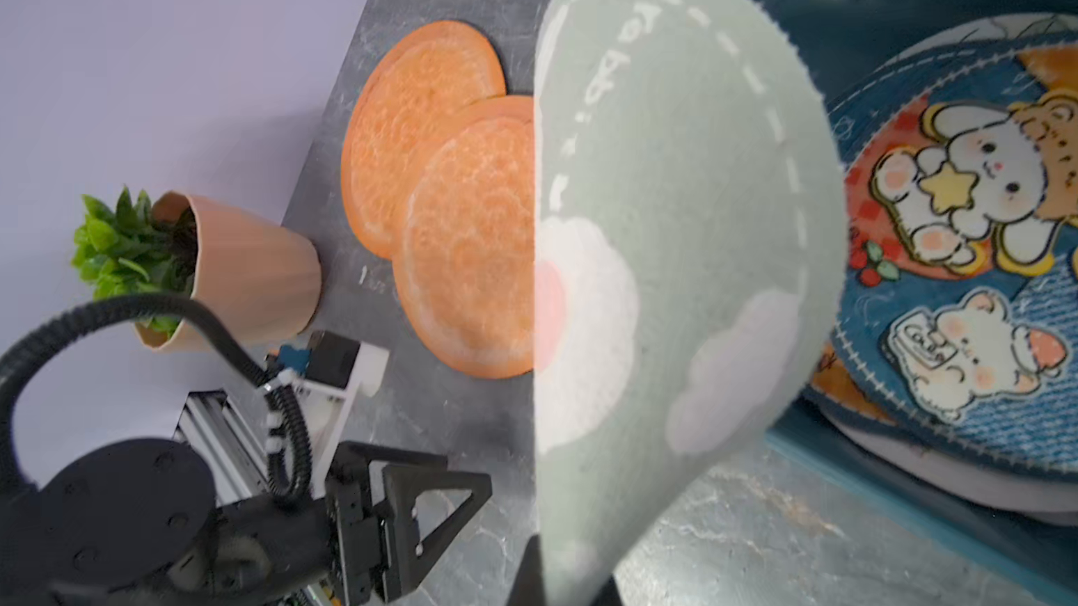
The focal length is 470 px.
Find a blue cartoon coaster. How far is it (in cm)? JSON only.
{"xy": [1028, 326], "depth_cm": 20.3}
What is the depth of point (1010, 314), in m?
0.206
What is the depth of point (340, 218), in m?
0.494
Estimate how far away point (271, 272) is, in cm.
43.4
